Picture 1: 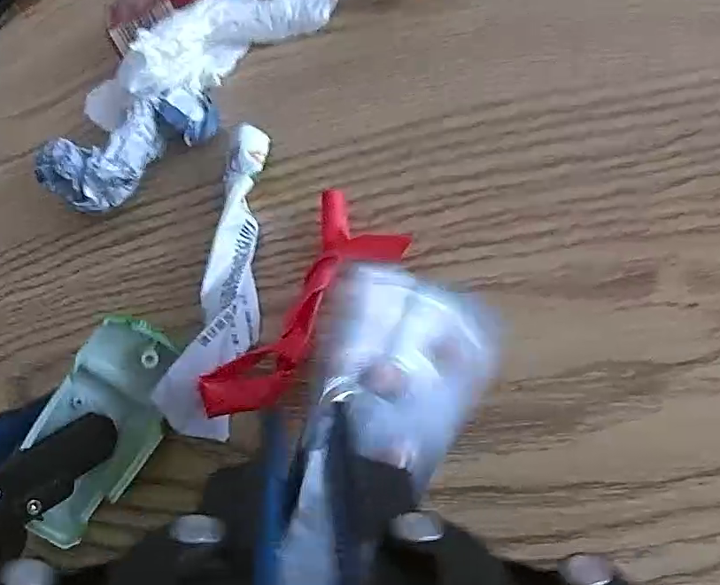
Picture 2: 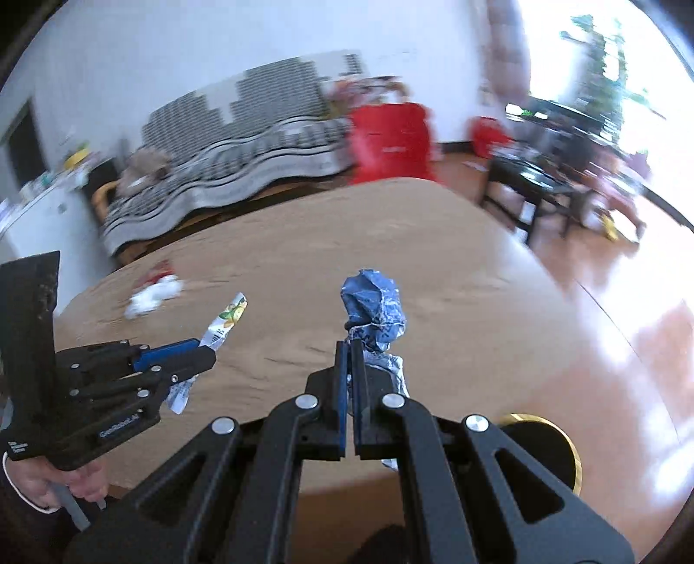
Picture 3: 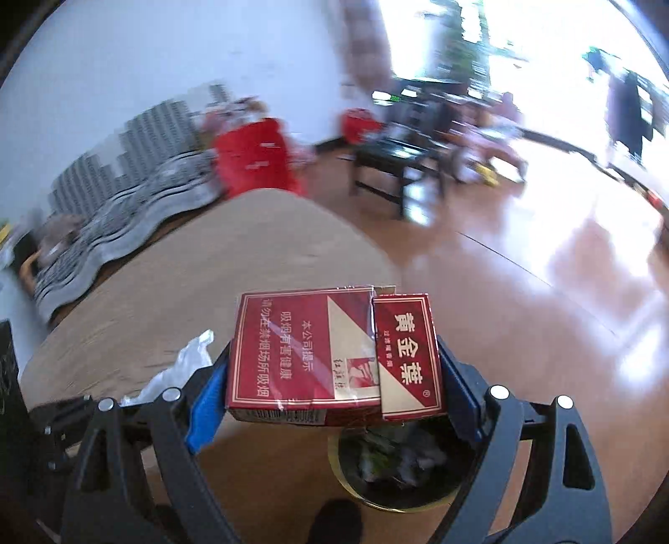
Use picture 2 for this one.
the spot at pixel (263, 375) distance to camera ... 26.3 centimeters.
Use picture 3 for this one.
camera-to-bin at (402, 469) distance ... 43.5 centimeters.
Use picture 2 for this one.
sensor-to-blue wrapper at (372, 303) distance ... 13.5 centimeters.
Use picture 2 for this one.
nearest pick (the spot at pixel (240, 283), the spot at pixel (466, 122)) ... The spot at pixel (240, 283).
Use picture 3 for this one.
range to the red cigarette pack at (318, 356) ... 9.7 centimeters.
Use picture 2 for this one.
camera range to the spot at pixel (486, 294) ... 29.0 centimeters.
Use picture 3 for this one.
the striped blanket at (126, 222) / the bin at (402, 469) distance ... 135.8 centimeters.
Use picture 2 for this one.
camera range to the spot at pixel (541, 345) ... 22.7 centimeters.
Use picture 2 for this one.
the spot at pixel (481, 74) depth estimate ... 146.2 centimeters.
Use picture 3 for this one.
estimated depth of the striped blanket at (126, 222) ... 86.3 centimeters.
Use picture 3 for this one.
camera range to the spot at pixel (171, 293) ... 37.1 centimeters.
